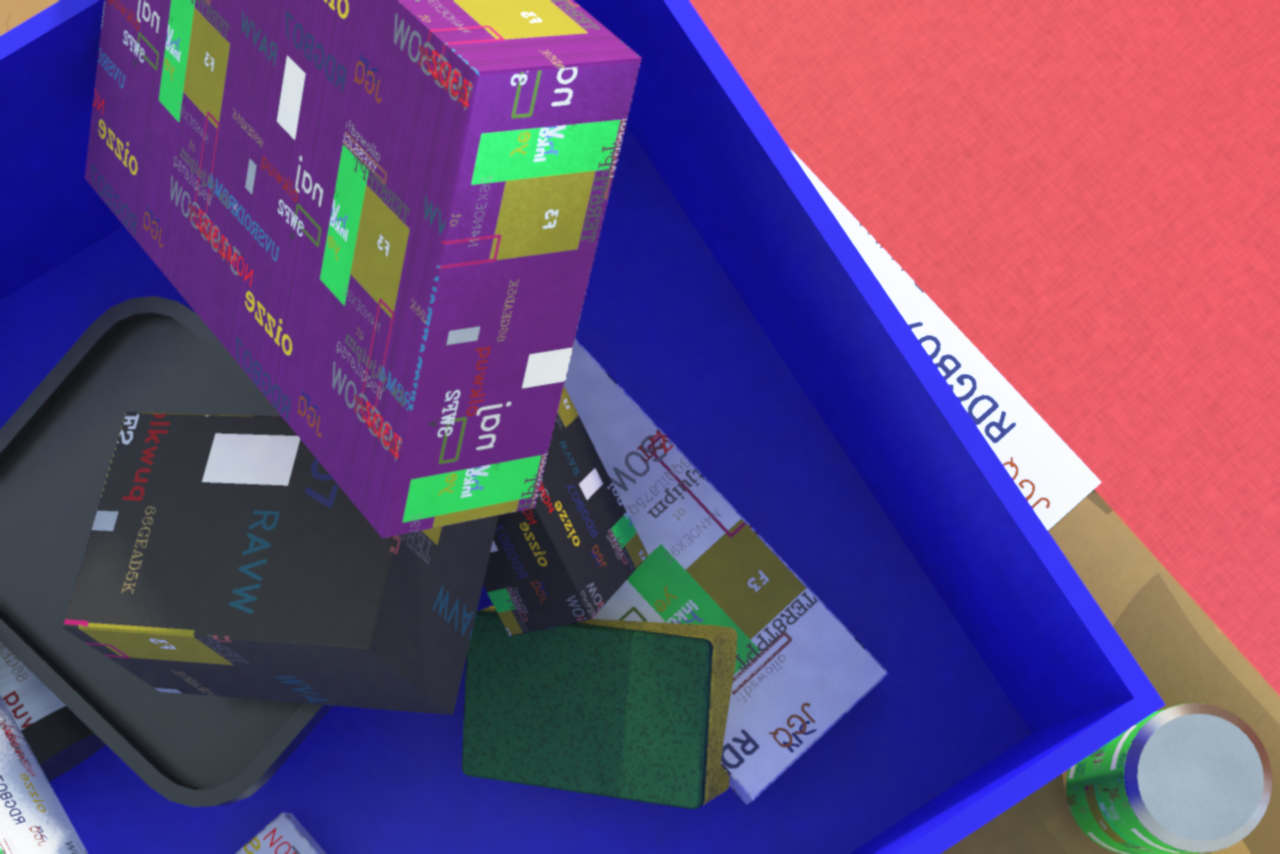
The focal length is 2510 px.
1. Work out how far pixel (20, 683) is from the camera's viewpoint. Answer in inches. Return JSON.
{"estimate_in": 38.6}
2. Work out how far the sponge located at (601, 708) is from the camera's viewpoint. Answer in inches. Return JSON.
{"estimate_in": 37.6}
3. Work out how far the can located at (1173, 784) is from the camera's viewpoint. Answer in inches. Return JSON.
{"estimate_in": 35.2}
